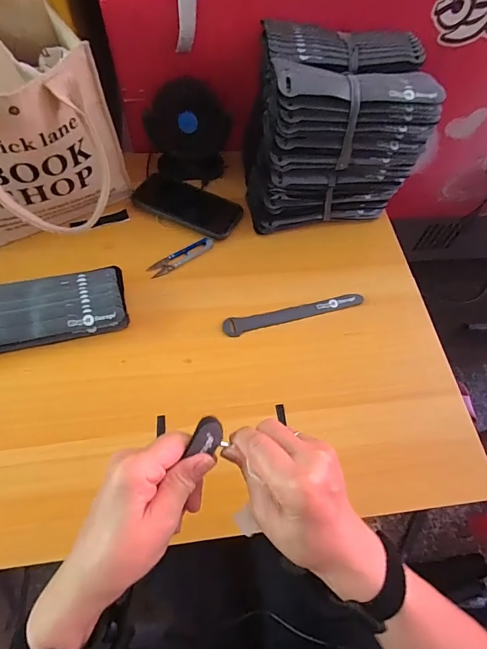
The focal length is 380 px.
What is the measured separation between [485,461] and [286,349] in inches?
10.34

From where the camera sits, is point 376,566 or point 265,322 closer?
point 376,566

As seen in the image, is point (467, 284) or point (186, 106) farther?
point (467, 284)

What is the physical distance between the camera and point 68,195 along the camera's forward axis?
0.513 m

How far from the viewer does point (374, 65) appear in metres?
0.483

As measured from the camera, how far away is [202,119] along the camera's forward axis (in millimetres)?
552

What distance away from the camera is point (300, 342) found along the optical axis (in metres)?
0.499

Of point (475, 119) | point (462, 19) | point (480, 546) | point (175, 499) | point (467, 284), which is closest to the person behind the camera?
point (175, 499)

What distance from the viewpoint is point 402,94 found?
17.54 inches

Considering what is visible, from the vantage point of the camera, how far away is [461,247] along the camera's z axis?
119.7 centimetres

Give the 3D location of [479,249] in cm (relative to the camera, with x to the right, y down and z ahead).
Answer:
(72.8, -23.1, 116.5)

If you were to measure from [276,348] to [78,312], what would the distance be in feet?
0.826

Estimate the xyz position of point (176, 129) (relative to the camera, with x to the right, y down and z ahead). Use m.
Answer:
(-0.098, -0.287, 0.554)

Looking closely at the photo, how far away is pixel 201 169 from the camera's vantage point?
2.005ft

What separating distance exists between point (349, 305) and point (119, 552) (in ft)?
1.312

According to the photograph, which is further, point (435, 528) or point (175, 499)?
point (435, 528)

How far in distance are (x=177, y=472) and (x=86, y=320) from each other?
0.260m

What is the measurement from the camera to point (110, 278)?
480 millimetres

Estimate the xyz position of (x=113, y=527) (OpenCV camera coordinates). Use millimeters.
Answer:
(-84, 131, 244)

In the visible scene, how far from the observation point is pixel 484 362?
109.6 cm

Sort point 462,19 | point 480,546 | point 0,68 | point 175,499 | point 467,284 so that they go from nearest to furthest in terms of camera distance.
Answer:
point 175,499
point 0,68
point 462,19
point 480,546
point 467,284

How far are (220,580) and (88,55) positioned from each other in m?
0.607

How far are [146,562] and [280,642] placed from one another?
26.1cm
